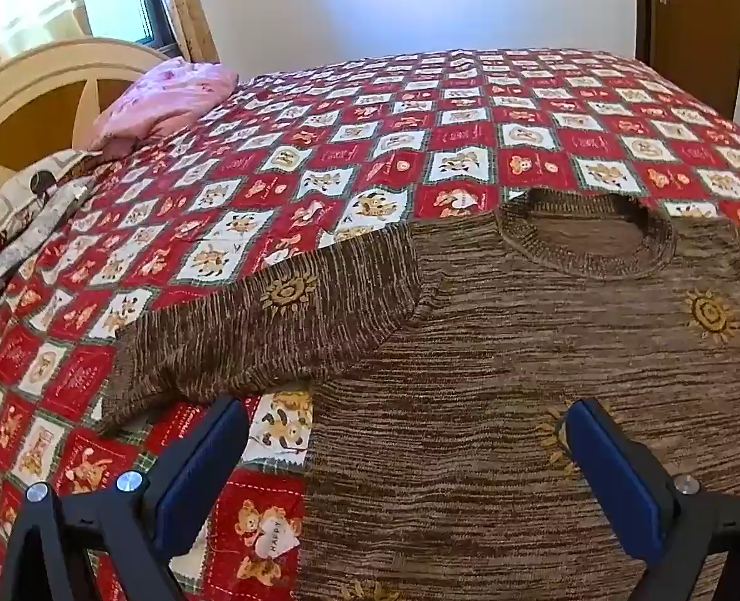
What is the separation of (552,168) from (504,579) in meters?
0.439

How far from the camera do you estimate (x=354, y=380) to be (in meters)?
0.256

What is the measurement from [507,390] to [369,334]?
0.106m

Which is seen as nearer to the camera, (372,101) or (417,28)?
(372,101)

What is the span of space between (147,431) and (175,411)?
3.0 centimetres

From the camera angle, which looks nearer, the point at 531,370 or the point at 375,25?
the point at 531,370

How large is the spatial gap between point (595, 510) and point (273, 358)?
231 mm

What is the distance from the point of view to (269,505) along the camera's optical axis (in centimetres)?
20.9

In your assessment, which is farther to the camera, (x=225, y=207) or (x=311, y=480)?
(x=225, y=207)

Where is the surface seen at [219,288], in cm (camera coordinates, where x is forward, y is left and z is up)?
(38.3, 15.8, 1.1)

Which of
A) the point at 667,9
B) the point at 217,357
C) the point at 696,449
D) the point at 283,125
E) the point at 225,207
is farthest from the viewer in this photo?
the point at 667,9

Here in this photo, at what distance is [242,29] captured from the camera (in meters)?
1.828

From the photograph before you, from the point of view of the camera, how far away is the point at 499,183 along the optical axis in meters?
0.412

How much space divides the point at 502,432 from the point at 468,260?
0.522 ft

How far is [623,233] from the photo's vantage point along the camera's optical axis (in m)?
0.308

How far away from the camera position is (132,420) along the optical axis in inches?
10.48

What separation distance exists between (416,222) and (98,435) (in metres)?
0.353

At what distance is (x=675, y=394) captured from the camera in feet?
0.621

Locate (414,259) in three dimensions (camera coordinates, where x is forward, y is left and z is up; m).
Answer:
(0.330, -0.038, 0.035)

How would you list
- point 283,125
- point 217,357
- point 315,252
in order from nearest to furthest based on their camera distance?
point 217,357
point 315,252
point 283,125

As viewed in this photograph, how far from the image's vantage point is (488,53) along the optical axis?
42.33 inches

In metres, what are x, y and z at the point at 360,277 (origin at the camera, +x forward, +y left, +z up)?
(0.335, 0.008, 0.020)

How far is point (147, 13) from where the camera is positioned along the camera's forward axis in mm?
1276
